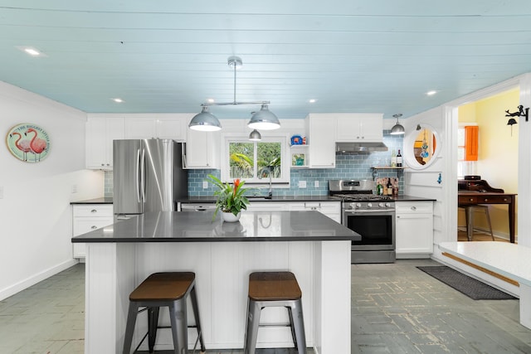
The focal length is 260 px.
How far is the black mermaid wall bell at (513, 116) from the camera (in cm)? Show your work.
Edges: (505, 116), (529, 108)
Real span ≈ 26.3 cm
Span in pixels = √((529 - 505)² + (116 - 108)²) = 25 px
Distance from the camera = focal length × real span / span in pixels = 260 × 26.3 / 25 = 273.5 cm
